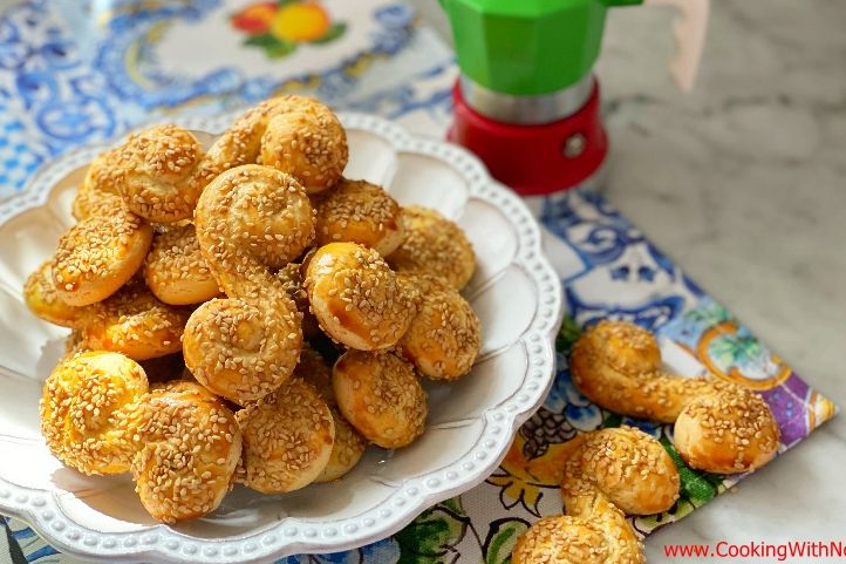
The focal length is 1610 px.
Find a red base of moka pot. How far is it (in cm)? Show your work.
Position in the image: (533, 145)
Endpoints: (447, 135), (605, 155)
Span in pixels = sqrt((605 - 447)**2 + (155 - 135)**2) = 159 px
Real span ~ 8.6 cm
Distance from the camera = focal length * real span / span in pixels = 1610 * 8.6 / 159 = 87.1 cm
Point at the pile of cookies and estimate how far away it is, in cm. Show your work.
Position in the image: (245, 311)
Endpoints: (48, 378), (470, 247)
Span in pixels = sqrt((470 - 48)**2 + (378 - 247)**2) = 442 px
Real span ~ 19.2 cm
Distance from the camera = focal length * real span / span in pixels = 1610 * 19.2 / 442 = 69.9 cm
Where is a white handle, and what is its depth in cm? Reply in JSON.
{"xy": [689, 17], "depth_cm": 85.6}
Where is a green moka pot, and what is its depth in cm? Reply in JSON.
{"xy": [545, 38], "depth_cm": 81.1}
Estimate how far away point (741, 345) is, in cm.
79.8
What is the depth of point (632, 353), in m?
0.767
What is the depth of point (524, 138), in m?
0.850
